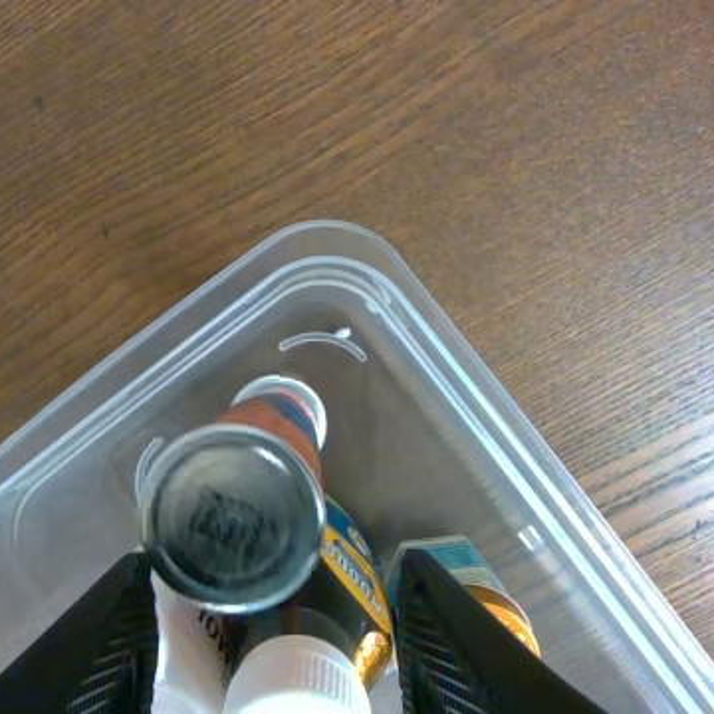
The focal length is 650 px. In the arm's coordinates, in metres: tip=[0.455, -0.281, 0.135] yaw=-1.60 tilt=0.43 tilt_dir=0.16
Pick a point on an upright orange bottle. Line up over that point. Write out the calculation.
Upright orange bottle: pixel (233, 520)
Spot straight below the gripper: (274, 585)
Gap right in the picture ≈ -0.005 m
Gap up in the picture ≈ 0.011 m
Picture right, in the arm's axes = (cos(yaw), sin(yaw)) = (cos(-1.60), sin(-1.60)) = (-0.029, -1.000)
Picture up, in the arm's axes = (-sin(yaw), cos(yaw)) = (1.000, -0.029)
Move = gap right × picture right + gap up × picture up = -0.005 × (-0.029, -1.000) + 0.011 × (1.000, -0.029) = (0.011, 0.005) m
Target = tip + move = (0.455, -0.281) + (0.011, 0.005) = (0.466, -0.276) m
Length of the move = √(0.011² + 0.005²) = 0.012 m
Lined up already (within 0.02 m)? 0.012 < 0.02, so yes
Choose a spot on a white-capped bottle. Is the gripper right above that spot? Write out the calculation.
White-capped bottle: pixel (290, 683)
Spot straight below the gripper: (274, 585)
Gap right in the picture ≈ 0.001 m
Gap up in the picture ≈ -0.028 m
Picture right, in the arm's axes = (cos(yaw), sin(yaw)) = (cos(-1.60), sin(-1.60)) = (-0.029, -1.000)
Picture up, in the arm's axes = (-sin(yaw), cos(yaw)) = (1.000, -0.029)
Move = gap right × picture right + gap up × picture up = 0.001 × (-0.029, -1.000) + (-0.028) × (1.000, -0.029) = (-0.028, 0.000) m
Target = tip + move = (0.455, -0.281) + (-0.028, 0.000) = (0.427, -0.281) m
Length of the move = √((-0.028)² + 0.000²) = 0.028 m
Lined up (within 0.02 m)? 0.028 ≥ 0.02, so no
